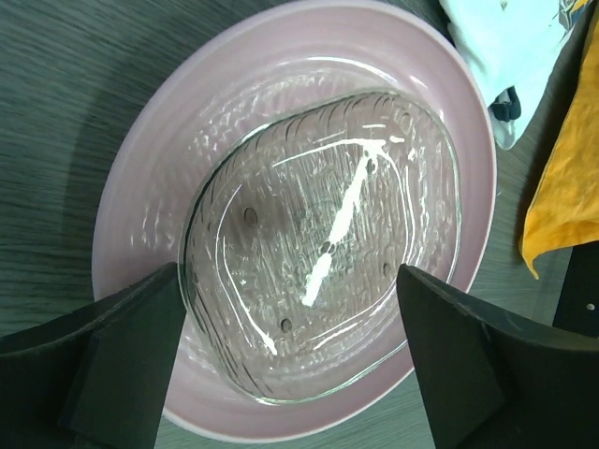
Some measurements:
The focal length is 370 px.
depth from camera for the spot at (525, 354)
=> About 6.7 cm.
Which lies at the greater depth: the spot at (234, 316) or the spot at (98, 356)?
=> The spot at (234, 316).
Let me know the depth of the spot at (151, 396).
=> About 11.1 cm.
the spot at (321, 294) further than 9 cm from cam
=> Yes.
